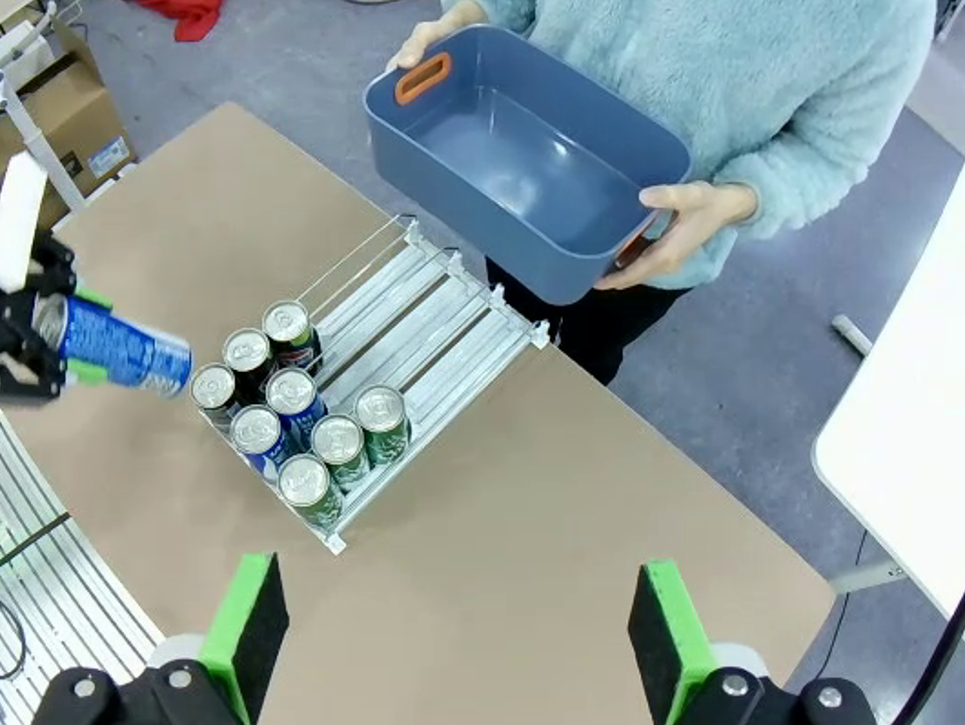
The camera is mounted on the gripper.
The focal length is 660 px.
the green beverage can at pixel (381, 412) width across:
4.5cm
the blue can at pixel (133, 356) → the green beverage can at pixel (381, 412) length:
25.6cm
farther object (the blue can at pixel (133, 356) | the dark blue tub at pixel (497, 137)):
the dark blue tub
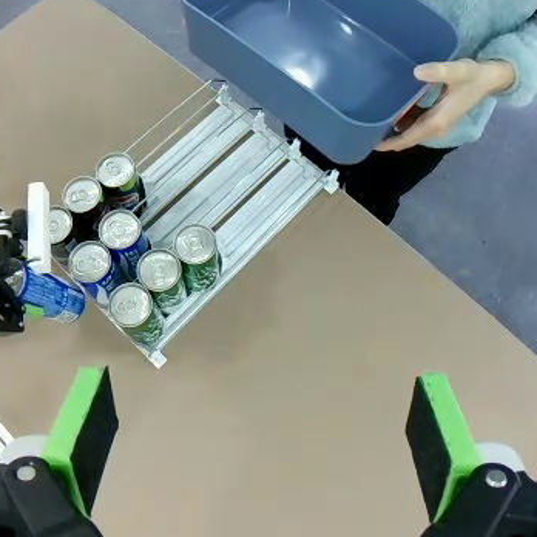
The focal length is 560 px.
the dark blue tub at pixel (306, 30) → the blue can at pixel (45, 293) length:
45.6cm
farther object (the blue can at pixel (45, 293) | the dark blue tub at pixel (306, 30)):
the dark blue tub
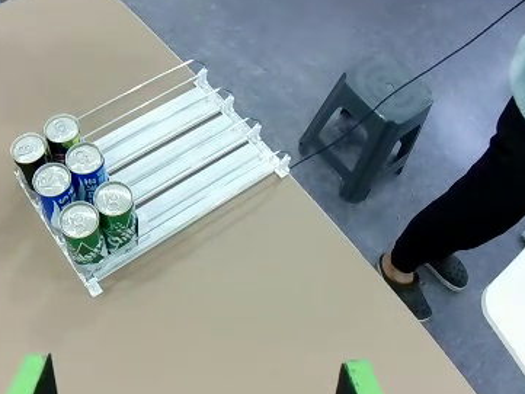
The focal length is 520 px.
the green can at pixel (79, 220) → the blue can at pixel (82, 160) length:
8.8cm
